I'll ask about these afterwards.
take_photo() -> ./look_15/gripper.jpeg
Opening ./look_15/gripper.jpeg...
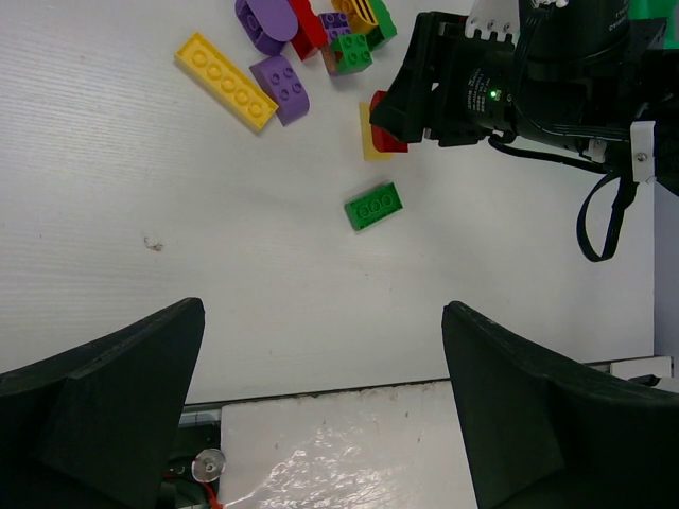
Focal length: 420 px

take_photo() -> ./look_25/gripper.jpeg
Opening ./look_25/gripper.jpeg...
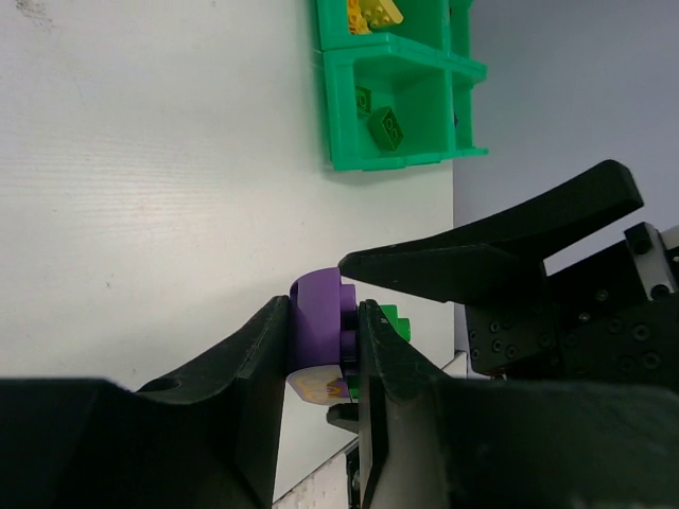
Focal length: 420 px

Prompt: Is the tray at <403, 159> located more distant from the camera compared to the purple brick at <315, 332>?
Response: yes

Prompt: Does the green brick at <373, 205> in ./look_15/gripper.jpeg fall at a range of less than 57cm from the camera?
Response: yes

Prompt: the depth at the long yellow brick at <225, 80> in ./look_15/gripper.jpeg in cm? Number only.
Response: 37.5

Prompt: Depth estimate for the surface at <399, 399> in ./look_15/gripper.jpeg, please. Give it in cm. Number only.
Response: 46.5

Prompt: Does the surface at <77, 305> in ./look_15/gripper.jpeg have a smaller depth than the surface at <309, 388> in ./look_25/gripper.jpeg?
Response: no

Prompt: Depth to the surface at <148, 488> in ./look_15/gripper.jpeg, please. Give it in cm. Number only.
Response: 10.7

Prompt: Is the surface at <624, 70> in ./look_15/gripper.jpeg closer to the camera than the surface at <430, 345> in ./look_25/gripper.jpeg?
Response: yes

